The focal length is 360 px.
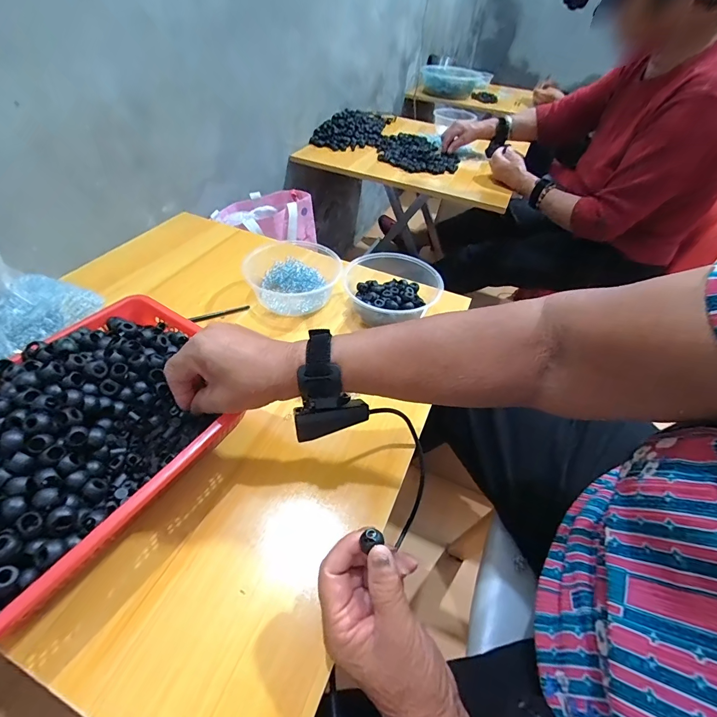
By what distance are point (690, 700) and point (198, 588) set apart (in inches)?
12.59

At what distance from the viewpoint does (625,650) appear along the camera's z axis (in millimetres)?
215

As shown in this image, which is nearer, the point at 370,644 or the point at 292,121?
the point at 370,644

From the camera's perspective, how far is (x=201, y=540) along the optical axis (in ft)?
1.063

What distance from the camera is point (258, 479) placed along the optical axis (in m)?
0.367

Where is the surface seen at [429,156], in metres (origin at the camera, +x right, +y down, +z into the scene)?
(0.198, -0.562, 1.013)

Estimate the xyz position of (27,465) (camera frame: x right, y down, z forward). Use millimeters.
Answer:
(-248, 80, 273)

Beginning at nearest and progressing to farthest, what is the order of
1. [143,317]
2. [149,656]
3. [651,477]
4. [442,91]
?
[651,477]
[149,656]
[143,317]
[442,91]

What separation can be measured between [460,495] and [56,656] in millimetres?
784

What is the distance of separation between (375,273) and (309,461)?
0.362m

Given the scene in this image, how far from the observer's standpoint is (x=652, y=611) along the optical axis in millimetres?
215

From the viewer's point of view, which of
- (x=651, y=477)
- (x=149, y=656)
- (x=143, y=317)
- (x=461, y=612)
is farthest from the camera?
(x=461, y=612)

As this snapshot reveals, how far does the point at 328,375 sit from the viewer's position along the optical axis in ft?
0.989

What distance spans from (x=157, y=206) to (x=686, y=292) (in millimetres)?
782

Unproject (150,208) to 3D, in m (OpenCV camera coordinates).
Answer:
(-0.388, -0.280, 0.680)

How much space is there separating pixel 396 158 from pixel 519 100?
1.044m

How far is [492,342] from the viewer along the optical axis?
276 millimetres

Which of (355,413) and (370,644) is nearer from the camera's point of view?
(370,644)

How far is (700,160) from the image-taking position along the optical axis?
2.383ft

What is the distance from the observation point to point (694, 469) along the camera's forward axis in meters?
0.211

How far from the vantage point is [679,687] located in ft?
0.618

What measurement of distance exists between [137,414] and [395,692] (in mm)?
302

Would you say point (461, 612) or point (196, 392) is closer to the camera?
point (196, 392)
